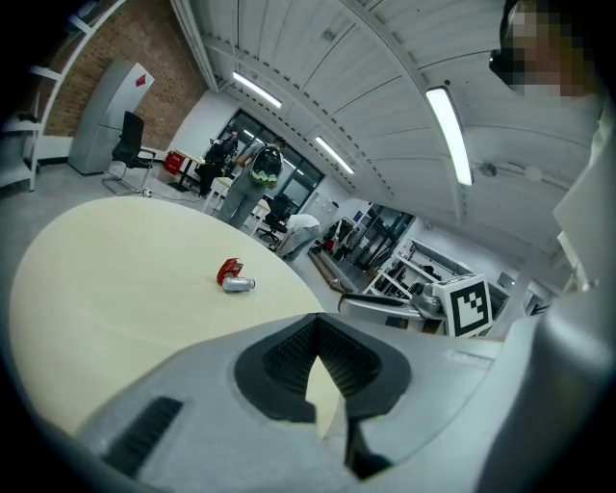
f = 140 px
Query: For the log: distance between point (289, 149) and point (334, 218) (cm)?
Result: approximately 291 cm
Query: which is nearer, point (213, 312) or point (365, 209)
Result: point (213, 312)
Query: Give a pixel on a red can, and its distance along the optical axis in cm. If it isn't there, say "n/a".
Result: (229, 269), 39 cm
